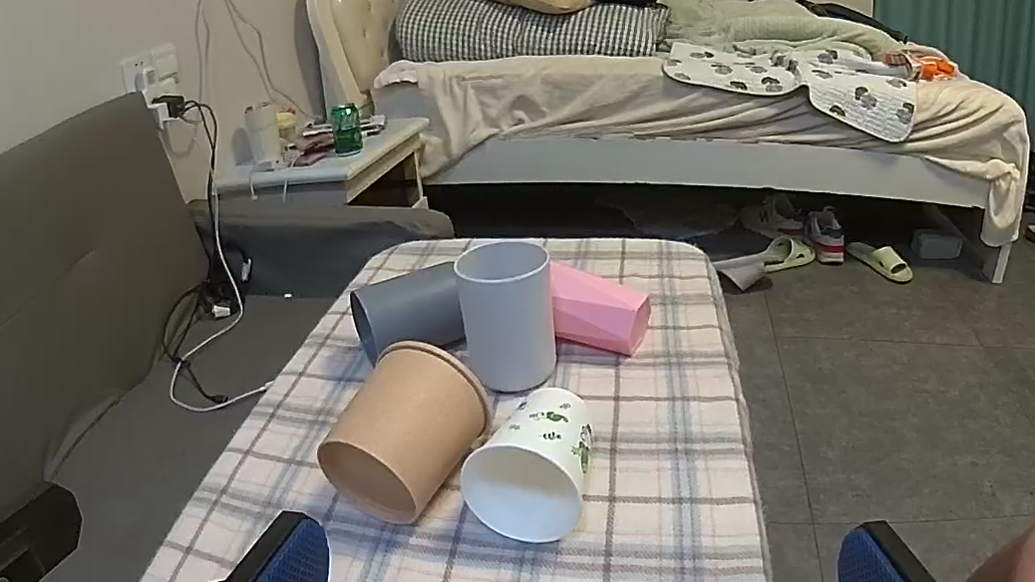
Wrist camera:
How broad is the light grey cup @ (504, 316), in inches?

2.7 inches.

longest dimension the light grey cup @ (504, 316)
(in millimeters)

120 millimeters.

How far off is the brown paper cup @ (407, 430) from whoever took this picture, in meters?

0.344 meters.

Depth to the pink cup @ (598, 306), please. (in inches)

19.6 inches.

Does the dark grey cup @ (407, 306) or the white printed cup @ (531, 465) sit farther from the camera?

The dark grey cup.

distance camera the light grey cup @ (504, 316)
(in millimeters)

439 millimeters.

